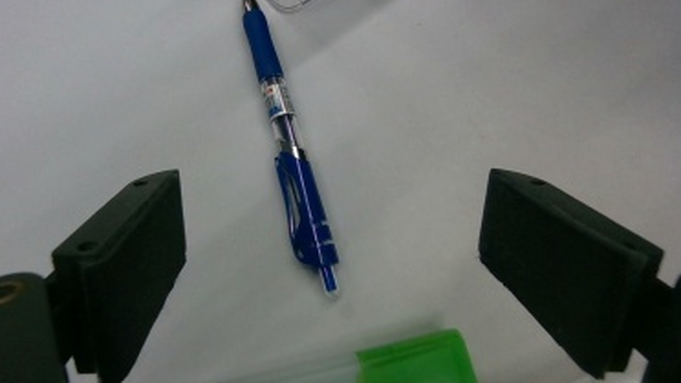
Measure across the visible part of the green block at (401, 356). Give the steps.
Actual size: about 3.9 cm
Opposite edges: (357, 356), (467, 356)
Apparent size = 467 - 357 = 110 px
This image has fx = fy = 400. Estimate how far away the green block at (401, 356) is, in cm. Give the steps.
Distance from the camera = focal length * actual size / apparent size = 400 * 3.9 / 110 = 14.2 cm
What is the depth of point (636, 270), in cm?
6.2
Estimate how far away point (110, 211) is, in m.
0.076
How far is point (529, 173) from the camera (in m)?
0.182
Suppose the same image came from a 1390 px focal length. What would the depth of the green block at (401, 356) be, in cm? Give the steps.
Distance from the camera = focal length * actual size / apparent size = 1390 * 3.9 / 110 = 49.3 cm
